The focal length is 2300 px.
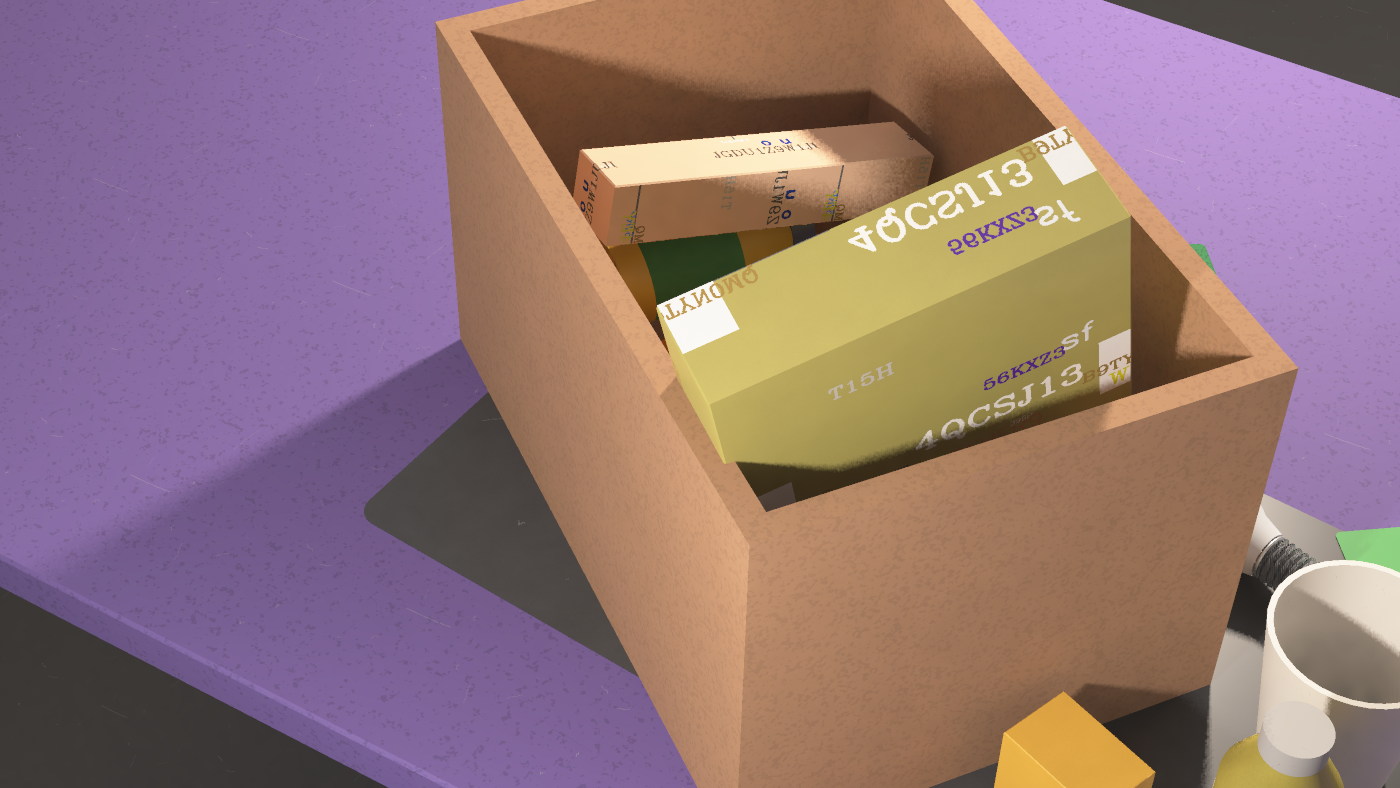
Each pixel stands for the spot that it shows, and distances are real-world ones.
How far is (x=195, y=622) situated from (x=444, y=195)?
35.1 cm

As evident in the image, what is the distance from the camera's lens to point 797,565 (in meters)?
0.937

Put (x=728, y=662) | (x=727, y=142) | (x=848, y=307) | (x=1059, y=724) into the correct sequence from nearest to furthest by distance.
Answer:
(x=848, y=307) → (x=728, y=662) → (x=1059, y=724) → (x=727, y=142)

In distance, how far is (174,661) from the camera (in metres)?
1.164

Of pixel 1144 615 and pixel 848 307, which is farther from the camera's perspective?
pixel 1144 615

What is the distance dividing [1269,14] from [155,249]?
160.6cm

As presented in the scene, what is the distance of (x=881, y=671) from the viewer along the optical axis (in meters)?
1.015

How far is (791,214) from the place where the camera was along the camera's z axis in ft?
3.925

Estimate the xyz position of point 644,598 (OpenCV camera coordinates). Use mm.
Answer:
(-26, 97, 1091)

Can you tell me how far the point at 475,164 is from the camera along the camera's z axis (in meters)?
1.163

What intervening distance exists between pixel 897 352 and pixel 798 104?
0.377 metres

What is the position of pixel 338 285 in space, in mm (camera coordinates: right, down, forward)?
(-211, -63, 1345)

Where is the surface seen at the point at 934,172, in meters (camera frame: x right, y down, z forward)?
(0.127, -0.120, 1.248)

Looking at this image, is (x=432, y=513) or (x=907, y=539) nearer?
(x=907, y=539)

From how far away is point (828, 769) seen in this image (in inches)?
41.40

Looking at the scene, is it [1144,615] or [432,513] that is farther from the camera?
[432,513]

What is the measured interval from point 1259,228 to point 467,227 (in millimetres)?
494

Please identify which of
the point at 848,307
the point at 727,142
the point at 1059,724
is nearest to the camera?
the point at 848,307

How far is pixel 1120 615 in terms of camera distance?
1.067 m

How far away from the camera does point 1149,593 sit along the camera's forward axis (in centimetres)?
106.5

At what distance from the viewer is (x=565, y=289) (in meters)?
1.068

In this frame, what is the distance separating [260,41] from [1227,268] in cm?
63.8

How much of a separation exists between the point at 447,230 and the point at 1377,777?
62.6 cm
